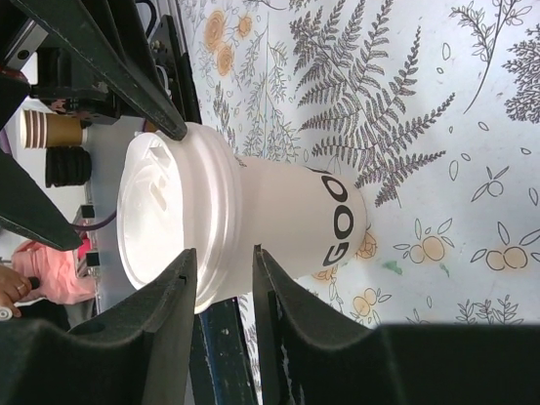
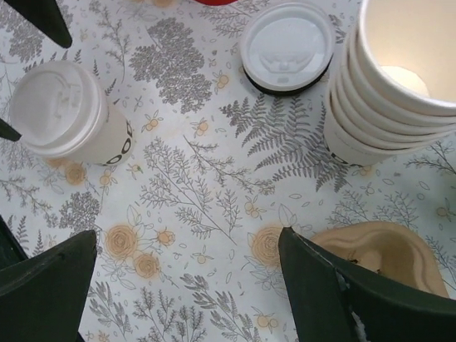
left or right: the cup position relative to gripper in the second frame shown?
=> left
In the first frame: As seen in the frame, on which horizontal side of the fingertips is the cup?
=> left
